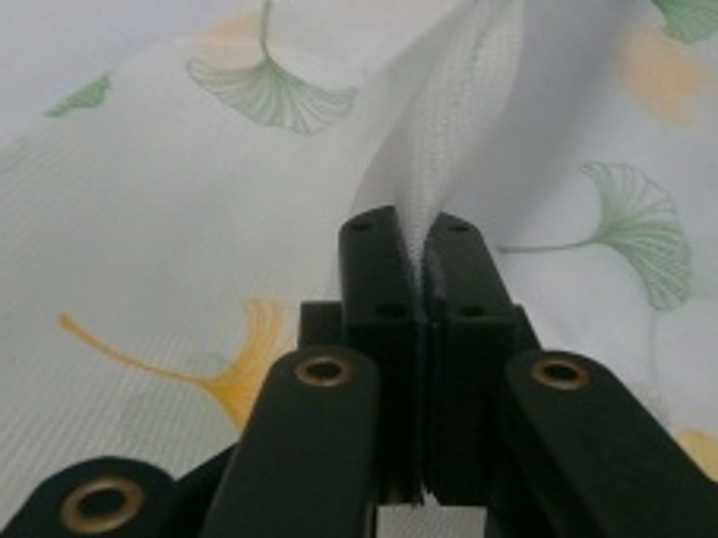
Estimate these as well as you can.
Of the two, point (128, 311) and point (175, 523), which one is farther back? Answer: point (128, 311)
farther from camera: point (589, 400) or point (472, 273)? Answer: point (472, 273)
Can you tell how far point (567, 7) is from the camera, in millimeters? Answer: 274
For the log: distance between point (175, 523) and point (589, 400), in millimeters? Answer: 44
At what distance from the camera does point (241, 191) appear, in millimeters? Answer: 210
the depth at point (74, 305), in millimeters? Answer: 183
